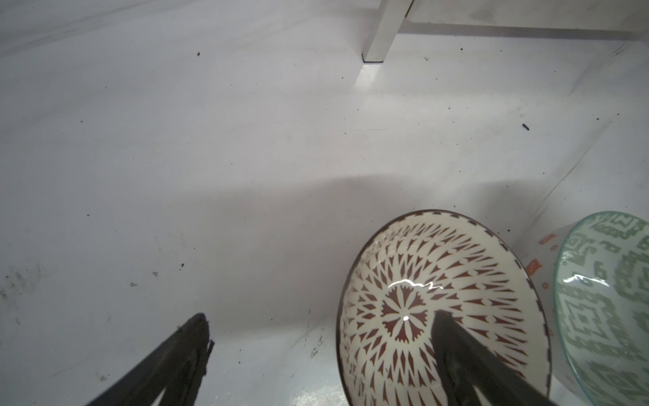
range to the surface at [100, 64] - 18 centimetres.
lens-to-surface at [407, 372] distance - 15 centimetres.
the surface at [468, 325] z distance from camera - 15 centimetres.
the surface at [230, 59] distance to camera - 19 centimetres.
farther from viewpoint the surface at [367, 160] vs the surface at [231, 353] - The surface at [367, 160].
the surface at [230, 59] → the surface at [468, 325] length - 26 centimetres.
